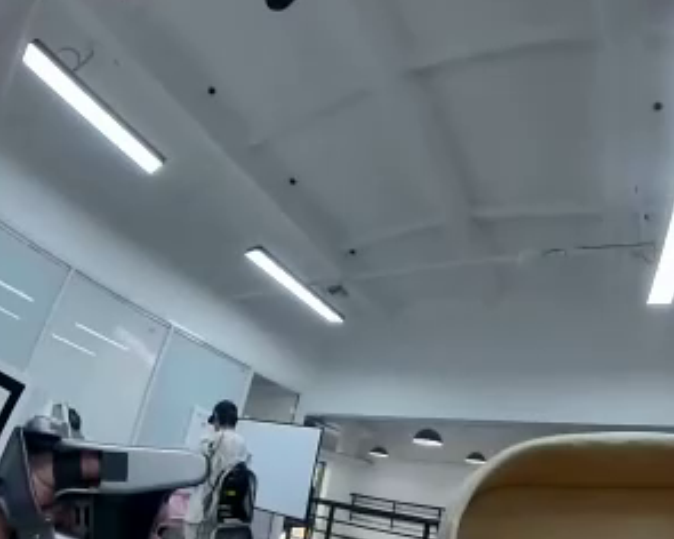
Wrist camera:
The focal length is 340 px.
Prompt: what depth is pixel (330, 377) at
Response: approximately 16.0 feet

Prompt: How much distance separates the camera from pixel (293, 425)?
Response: approximately 10.9 feet

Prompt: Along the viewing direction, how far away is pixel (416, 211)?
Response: approximately 11.5 feet

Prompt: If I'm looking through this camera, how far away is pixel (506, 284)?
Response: approximately 12.4 feet

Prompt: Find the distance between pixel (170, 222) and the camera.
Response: approximately 13.3 feet

